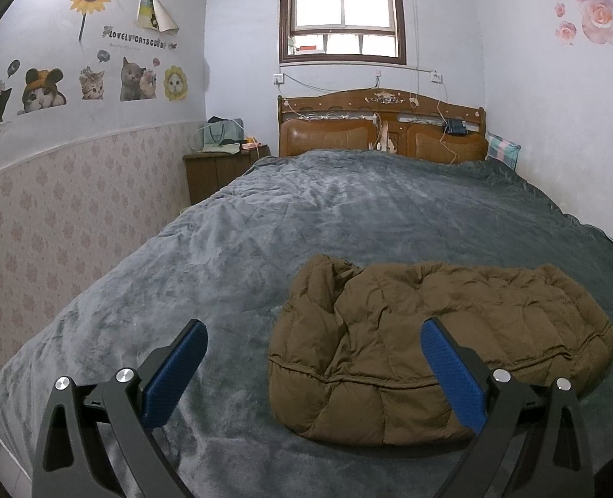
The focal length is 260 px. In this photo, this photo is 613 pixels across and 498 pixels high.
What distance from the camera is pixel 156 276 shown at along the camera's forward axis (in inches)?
18.72

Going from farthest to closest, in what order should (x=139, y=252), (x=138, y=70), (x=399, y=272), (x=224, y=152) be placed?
(x=224, y=152) → (x=138, y=70) → (x=139, y=252) → (x=399, y=272)

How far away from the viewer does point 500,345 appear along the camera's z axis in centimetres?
19.6

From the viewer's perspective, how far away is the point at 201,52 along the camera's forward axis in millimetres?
1717

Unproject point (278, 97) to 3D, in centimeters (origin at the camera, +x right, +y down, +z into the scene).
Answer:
(-23.9, -127.4, 189.3)

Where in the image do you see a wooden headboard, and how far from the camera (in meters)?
[379, 120], 1.808 meters

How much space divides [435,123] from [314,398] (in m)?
2.192

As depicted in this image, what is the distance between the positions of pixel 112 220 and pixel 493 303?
5.447ft

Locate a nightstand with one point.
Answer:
[220, 169]

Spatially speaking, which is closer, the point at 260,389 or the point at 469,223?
the point at 260,389

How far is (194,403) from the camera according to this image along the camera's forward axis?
0.793 ft

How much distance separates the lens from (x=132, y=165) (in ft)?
4.225

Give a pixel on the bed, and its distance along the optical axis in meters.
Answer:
[354,216], 0.801 meters

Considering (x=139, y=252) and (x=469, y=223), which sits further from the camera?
(x=469, y=223)

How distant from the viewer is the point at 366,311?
0.948ft

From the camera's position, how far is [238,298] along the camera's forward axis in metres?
0.424

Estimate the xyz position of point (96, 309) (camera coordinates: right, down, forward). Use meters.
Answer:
(-0.396, 0.114, 0.354)

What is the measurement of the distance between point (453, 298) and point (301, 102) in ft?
6.794

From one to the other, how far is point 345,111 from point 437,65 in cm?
95.0

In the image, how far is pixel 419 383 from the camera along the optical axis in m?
0.199
